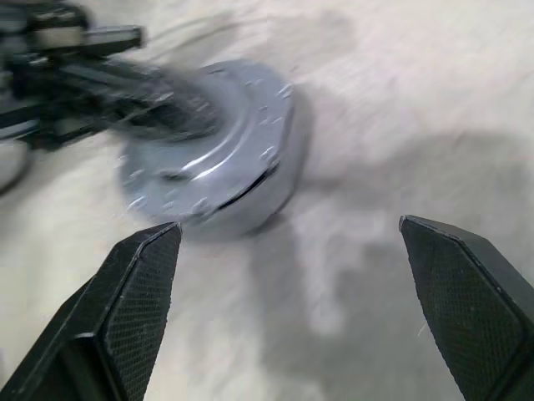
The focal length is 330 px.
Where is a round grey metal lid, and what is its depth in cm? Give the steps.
Position in the image: (178, 181)
Endpoints: (145, 212), (278, 76)
Span in pixels = √((278 − 145)² + (212 − 76)²) = 190 px
Real span ≈ 10.0 cm
Depth = focal length × real span ÷ span in pixels = 330 × 10.0 ÷ 190 = 17.4 cm
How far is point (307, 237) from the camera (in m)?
0.18
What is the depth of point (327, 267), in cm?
17.2
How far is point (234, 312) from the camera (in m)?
0.18
